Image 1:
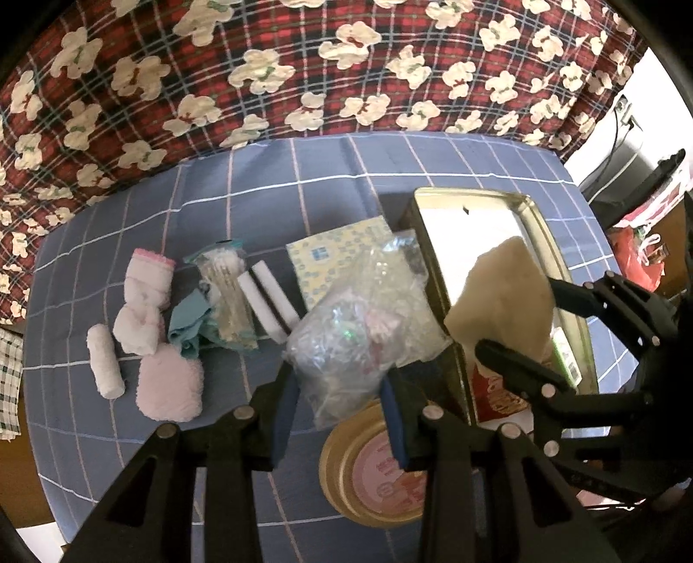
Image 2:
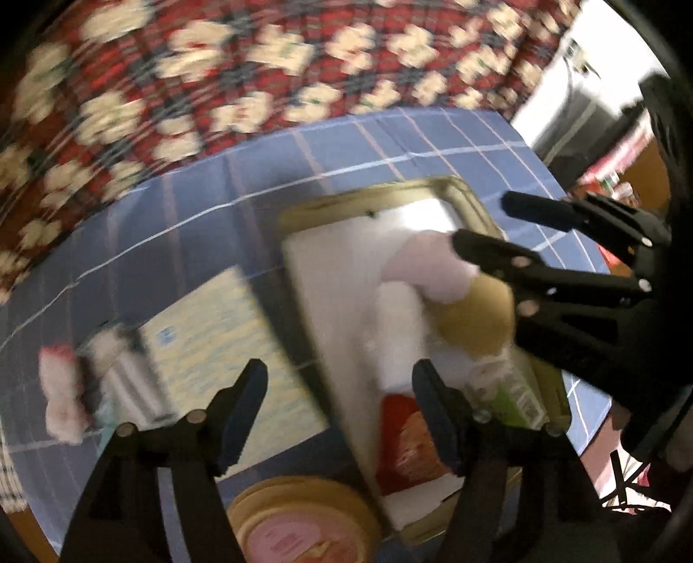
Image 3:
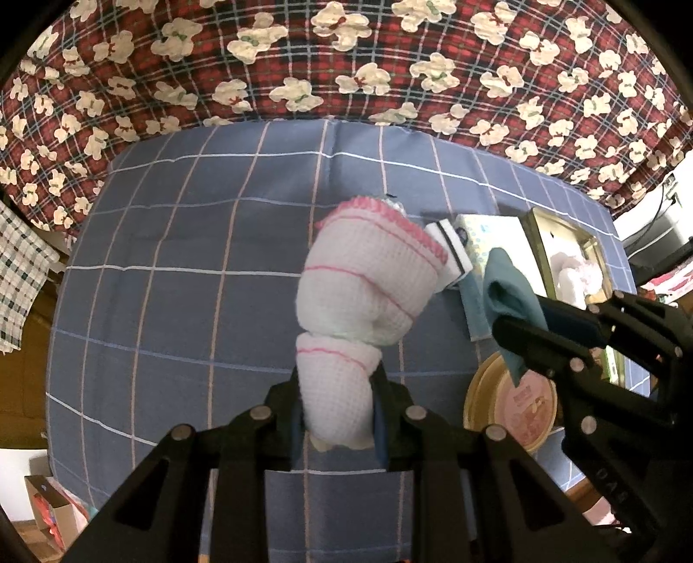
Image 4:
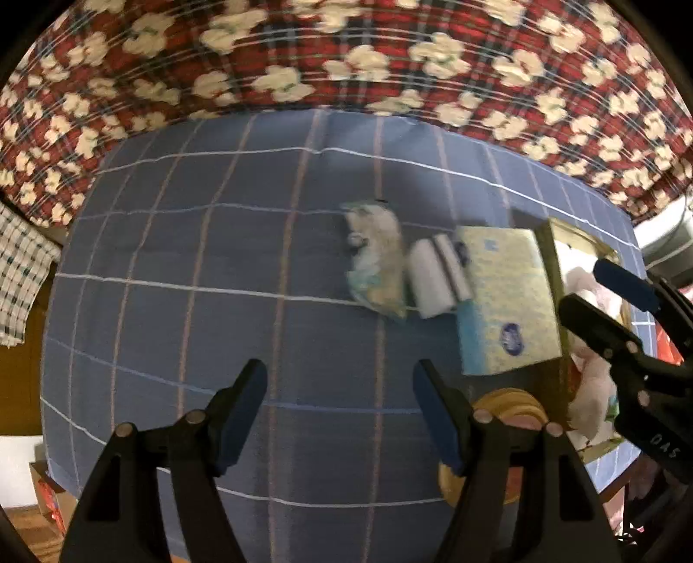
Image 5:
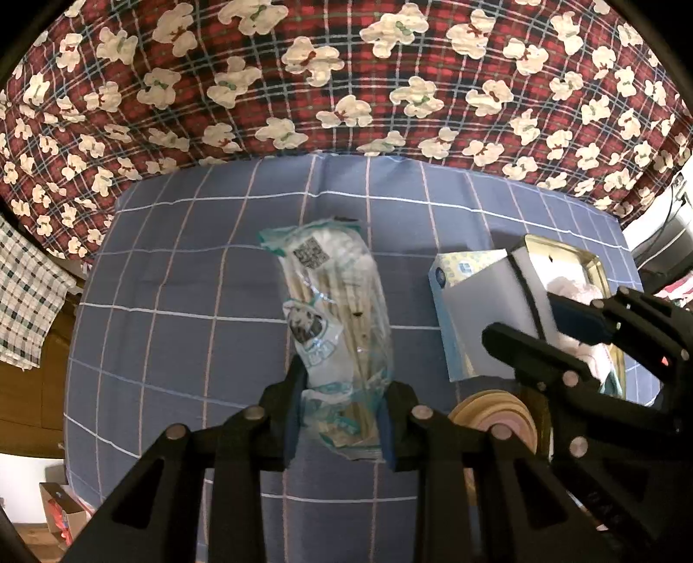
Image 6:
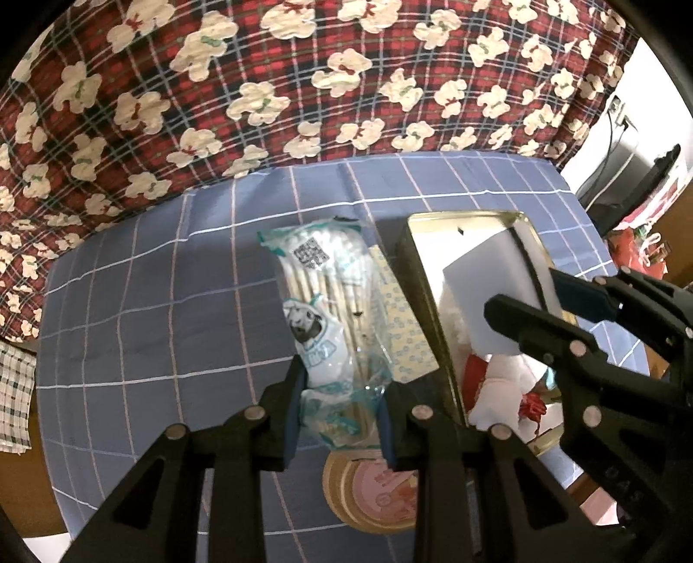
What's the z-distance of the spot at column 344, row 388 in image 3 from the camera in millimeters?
84 millimetres
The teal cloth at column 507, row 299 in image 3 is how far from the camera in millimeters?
103 millimetres
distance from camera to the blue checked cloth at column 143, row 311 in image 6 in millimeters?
272 millimetres
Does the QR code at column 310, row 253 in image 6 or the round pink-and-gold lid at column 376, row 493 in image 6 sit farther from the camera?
The round pink-and-gold lid
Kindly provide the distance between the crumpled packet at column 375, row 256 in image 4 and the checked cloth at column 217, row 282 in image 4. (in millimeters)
147 millimetres
